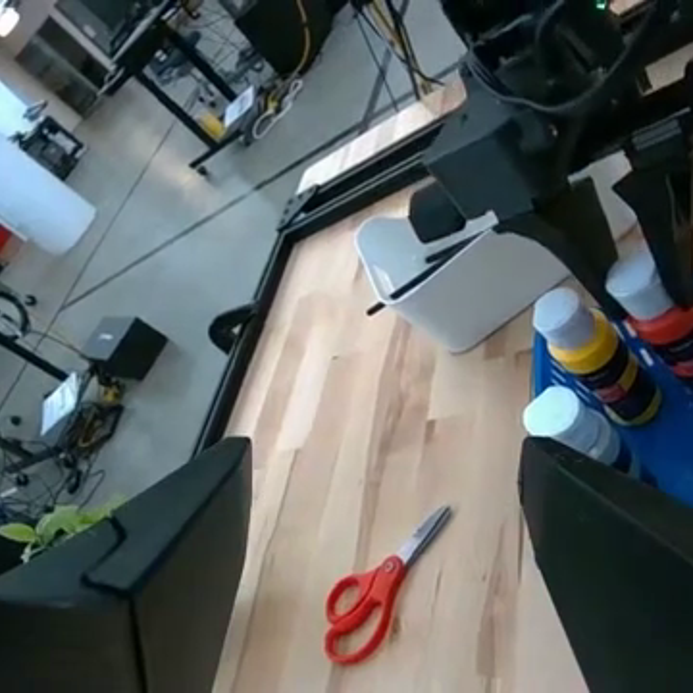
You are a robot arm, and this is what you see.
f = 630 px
Suppose a calibration error shifted a marker from the white cap at (632, 282) to the red scissors. In which direction is the shift, left or right? Answer: left
Which way, left or right, would the red scissors travel in the picture if someone kicked it straight at the white cap at (632, 282)? Answer: right
Measuring in pixels up from the bottom edge of the photo, is the red scissors at a greater height than the white cap at (632, 282)? Answer: no
Scrolling through this picture from its lower end, which of the red scissors or the white cap at (632, 282) do you come across first? Answer: the red scissors
